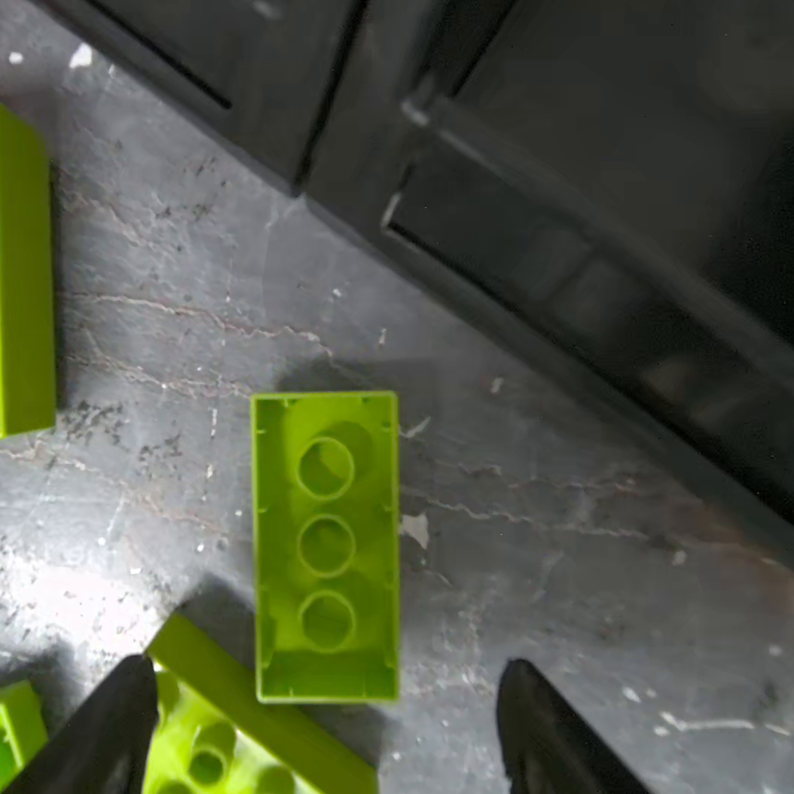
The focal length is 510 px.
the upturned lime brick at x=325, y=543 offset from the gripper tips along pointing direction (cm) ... 2.5
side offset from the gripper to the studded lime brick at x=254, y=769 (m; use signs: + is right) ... -0.015
